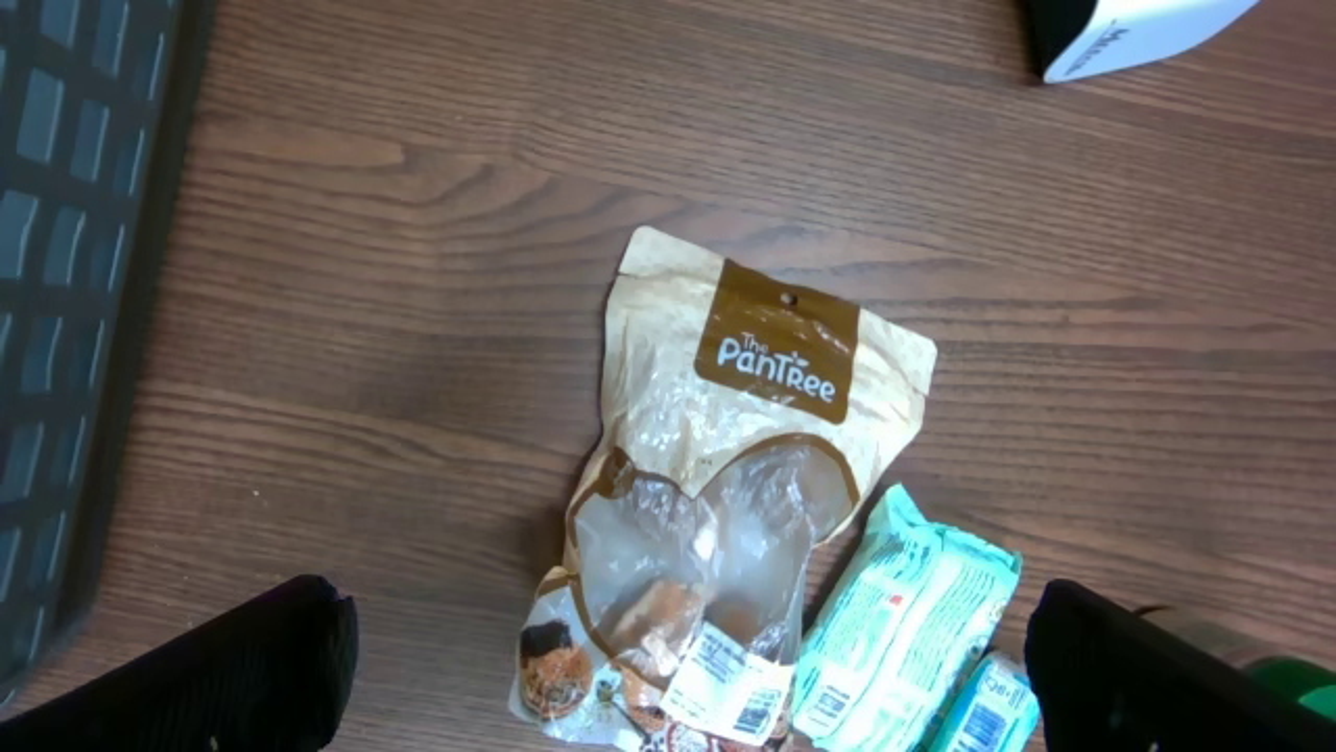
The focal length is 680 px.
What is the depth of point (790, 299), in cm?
30.8
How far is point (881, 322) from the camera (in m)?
0.323
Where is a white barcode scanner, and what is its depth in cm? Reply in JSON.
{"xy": [1096, 34], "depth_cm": 28.7}
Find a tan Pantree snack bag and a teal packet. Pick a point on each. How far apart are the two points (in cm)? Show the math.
Tan Pantree snack bag: pixel (767, 383), depth ≈ 28.5 cm
Teal packet: pixel (911, 613), depth ≈ 30.2 cm
Difference across the image ≈ 12.3 cm
Depth difference = 30.2 - 28.5 = 1.7 cm
Distance = √(difference across the image² + depth difference²) = √(12.3² + 1.7²) = 12.4 cm
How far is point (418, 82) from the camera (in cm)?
30.4
